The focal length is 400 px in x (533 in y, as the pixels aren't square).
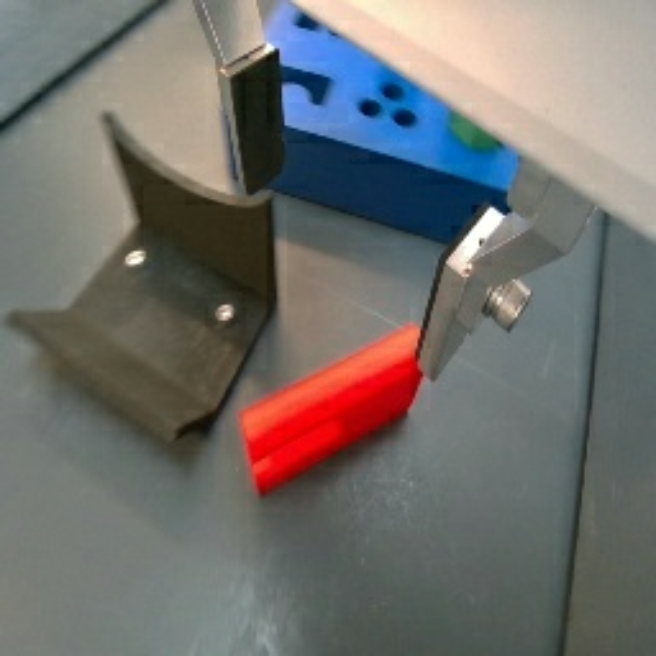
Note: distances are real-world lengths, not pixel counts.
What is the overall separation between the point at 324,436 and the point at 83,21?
40.7cm

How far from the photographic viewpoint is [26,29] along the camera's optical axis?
1.197ft

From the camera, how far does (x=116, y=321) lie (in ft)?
0.86

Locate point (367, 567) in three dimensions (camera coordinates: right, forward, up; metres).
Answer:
(0.025, 0.212, -0.096)

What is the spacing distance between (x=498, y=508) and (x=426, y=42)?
8.36 inches

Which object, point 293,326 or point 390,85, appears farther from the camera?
point 390,85

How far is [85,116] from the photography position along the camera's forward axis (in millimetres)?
362

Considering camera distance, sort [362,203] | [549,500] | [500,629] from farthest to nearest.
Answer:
1. [362,203]
2. [549,500]
3. [500,629]

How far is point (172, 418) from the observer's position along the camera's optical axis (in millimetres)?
208

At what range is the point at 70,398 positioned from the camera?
9.64 inches

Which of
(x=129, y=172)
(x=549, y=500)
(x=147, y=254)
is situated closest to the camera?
(x=549, y=500)

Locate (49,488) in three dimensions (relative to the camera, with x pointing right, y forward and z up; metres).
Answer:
(-0.152, 0.222, -0.067)

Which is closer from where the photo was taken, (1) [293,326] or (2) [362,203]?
(1) [293,326]

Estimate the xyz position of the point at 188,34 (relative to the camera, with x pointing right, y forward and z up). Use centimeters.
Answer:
(-14.4, 43.2, 24.0)

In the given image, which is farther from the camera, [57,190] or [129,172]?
[57,190]

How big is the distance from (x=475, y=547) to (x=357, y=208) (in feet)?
0.65

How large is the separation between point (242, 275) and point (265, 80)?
0.13 metres

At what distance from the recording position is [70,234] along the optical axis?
30.1cm

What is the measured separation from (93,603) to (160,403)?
8.0 cm

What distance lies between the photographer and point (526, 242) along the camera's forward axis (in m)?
0.10

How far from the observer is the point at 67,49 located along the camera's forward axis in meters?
0.39

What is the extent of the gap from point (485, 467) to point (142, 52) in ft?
1.43

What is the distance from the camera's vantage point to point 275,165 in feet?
0.57
